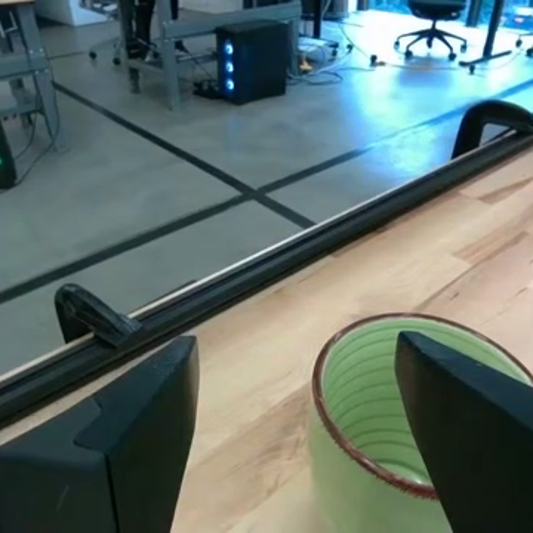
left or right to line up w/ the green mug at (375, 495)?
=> Right.
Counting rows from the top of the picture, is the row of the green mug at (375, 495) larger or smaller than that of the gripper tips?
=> Larger.
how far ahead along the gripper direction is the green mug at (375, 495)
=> 3.5 centimetres.
